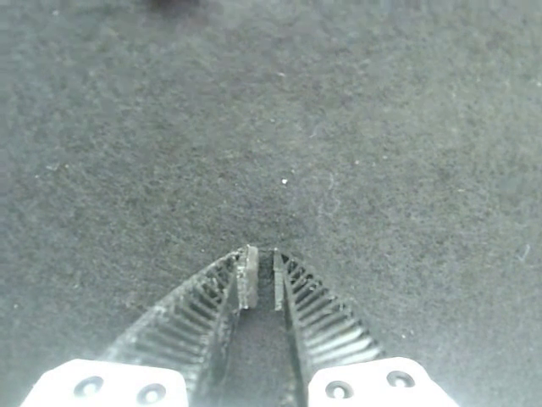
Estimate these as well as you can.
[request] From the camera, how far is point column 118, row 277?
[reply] 13.4 cm
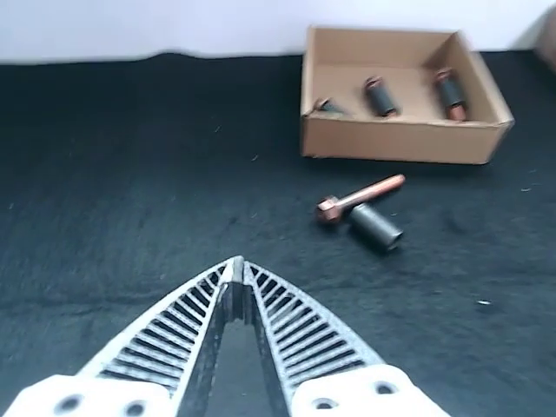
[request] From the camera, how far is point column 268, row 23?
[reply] 43.9 cm
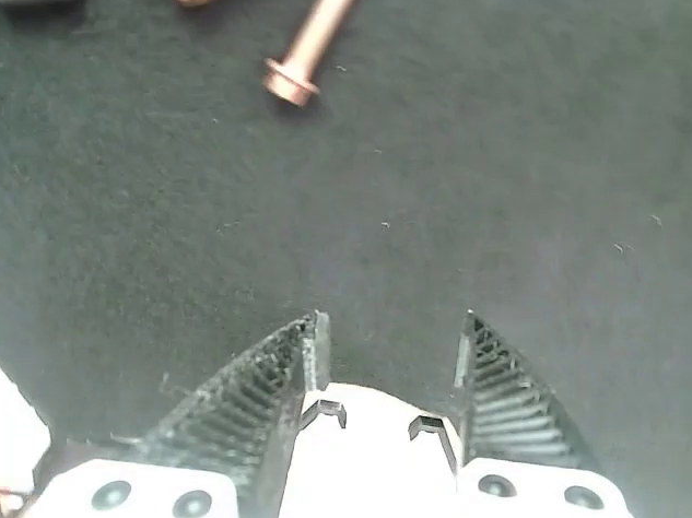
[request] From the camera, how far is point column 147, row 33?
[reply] 20.2 cm
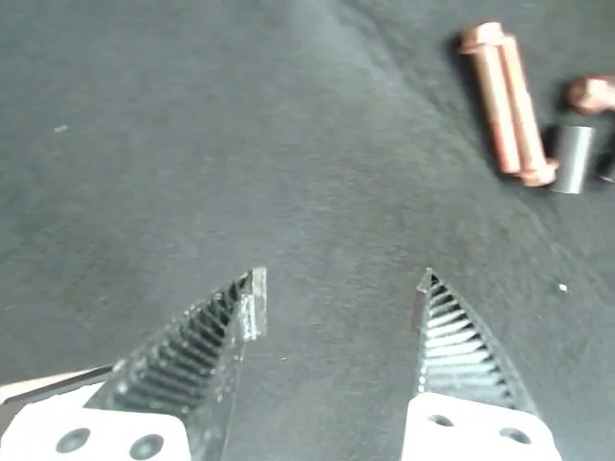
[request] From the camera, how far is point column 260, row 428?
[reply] 25.3 cm
